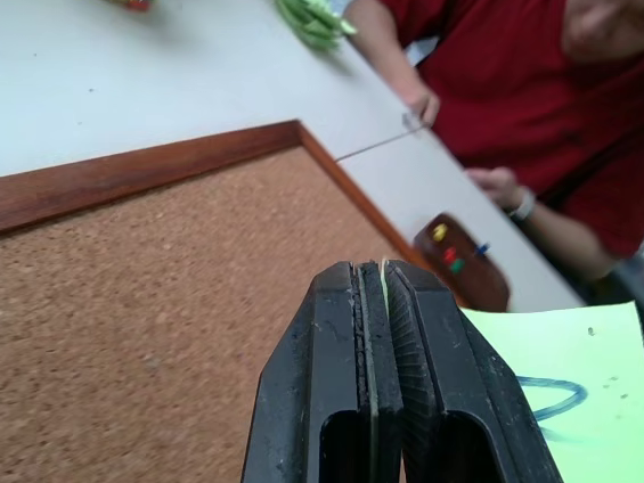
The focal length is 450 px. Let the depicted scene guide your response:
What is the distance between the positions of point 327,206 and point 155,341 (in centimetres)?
14.5

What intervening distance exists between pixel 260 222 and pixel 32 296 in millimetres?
104

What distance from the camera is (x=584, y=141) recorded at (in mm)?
731

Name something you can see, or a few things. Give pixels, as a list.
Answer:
- pale green square paper note [585,412]

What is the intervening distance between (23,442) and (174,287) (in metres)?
0.065

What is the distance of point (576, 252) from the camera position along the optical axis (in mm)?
752

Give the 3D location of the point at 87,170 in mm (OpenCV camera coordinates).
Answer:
(-87, -26, 167)

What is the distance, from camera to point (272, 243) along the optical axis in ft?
0.692

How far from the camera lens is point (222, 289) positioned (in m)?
0.174

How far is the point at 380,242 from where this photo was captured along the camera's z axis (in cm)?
28.4

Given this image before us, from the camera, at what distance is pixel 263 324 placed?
176 mm

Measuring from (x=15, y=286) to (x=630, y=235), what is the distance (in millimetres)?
880

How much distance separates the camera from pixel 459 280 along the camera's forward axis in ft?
0.962

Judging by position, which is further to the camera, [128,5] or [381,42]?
[381,42]

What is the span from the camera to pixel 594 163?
749mm

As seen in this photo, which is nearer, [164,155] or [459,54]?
[164,155]

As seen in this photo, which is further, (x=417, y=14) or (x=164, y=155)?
(x=417, y=14)

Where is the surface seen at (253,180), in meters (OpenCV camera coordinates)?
(-0.035, -0.032, 0.233)
